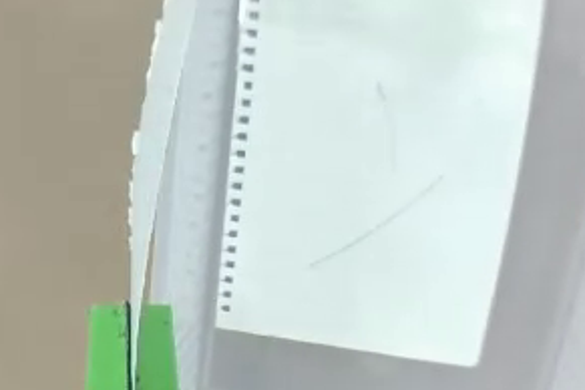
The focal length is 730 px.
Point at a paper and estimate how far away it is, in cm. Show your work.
Position in the image: (386, 43)
Endpoints: (232, 122), (519, 160)
Apparent span = √((519 - 232)² + (160 - 122)²) = 290 px
Real span ≈ 14.0 cm
Depth = focal length · real span / apparent span = 730 · 14.0 / 290 = 35.2 cm
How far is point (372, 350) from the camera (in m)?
0.36
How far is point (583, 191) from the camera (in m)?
0.32
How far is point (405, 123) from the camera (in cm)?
33.4
